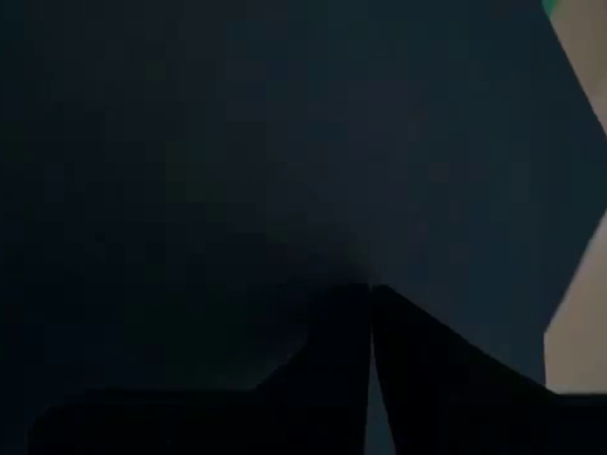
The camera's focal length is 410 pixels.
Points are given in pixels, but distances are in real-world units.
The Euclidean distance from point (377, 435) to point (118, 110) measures 11.0 centimetres.
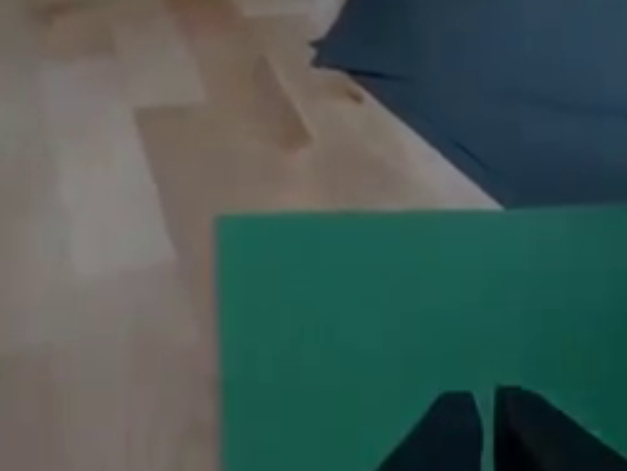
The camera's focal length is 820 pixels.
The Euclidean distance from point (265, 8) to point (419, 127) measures 17.5 centimetres.
